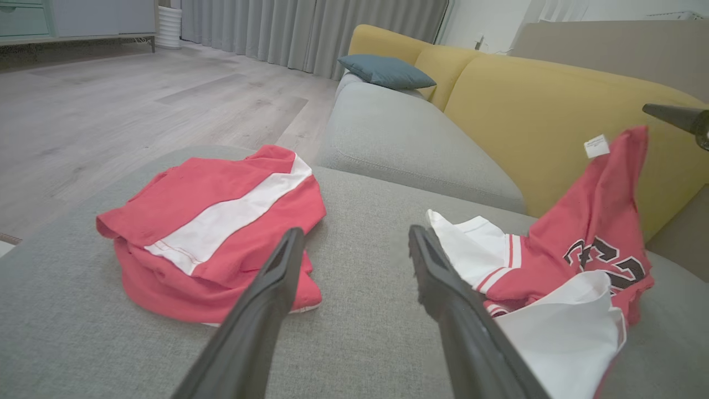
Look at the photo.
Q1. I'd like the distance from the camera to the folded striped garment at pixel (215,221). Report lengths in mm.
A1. 240 millimeters

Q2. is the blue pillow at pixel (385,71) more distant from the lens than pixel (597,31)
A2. yes

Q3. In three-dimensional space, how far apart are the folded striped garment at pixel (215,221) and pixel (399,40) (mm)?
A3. 2843 millimeters

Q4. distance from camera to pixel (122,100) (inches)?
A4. 53.4 inches

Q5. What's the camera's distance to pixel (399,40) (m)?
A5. 2.510 meters

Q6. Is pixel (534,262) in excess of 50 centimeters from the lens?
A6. no

